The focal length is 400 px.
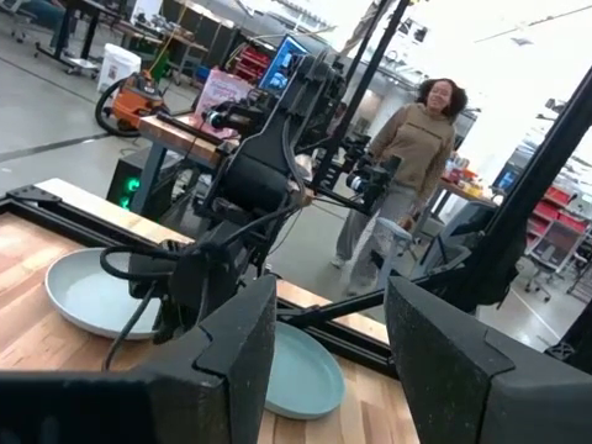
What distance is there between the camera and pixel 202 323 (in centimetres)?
7.4

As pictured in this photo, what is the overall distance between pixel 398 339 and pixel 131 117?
477.4 cm

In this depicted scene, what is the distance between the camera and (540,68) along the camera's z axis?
4.289 meters

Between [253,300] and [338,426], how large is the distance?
1.744 ft

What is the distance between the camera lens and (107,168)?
3.363 metres

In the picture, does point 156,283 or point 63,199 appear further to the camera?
point 63,199

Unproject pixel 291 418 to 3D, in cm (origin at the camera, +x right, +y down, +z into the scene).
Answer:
(-0.6, 25.8, 51.9)

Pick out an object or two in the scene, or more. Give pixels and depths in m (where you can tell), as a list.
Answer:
- sage green plate (304, 371): 0.609 m
- person (415, 148)
- whitish plate (89, 296): 0.554 m

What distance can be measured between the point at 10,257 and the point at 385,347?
2.082 ft

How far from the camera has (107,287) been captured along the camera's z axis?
586mm

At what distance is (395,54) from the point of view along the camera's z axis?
4889mm

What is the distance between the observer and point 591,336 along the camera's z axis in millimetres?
691

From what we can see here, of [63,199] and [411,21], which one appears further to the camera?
[411,21]

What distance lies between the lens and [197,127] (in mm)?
1818

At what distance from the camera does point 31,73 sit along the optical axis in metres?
4.788

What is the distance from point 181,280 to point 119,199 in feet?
7.049

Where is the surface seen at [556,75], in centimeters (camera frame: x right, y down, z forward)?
(278.3, -156.0, 419.9)

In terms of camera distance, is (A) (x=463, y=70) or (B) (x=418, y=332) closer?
(B) (x=418, y=332)
